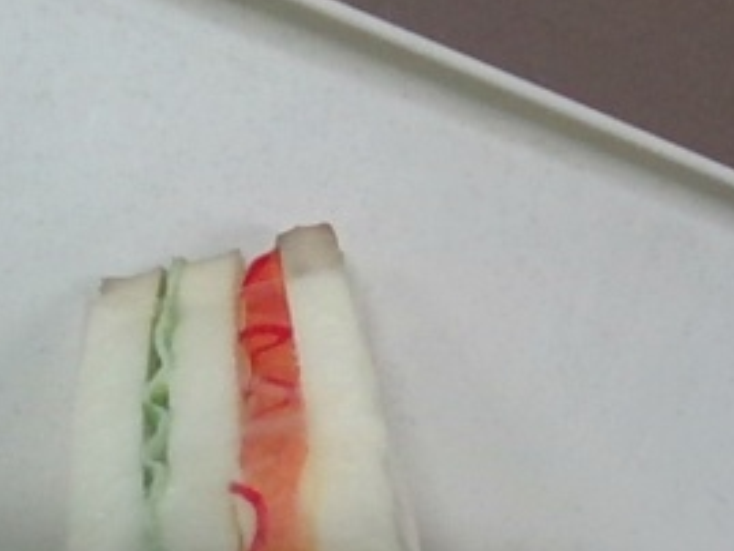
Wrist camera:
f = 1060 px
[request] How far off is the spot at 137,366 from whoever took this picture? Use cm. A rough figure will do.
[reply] Looks like 18 cm.
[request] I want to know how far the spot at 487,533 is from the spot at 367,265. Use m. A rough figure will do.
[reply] My estimate is 0.06 m.
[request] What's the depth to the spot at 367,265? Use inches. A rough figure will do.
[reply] Estimated at 9 in.
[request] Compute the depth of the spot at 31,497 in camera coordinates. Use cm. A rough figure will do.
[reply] 21 cm from the camera.
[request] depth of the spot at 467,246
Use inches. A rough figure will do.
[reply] Its depth is about 9 in.
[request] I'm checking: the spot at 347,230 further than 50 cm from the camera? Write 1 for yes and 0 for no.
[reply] 0
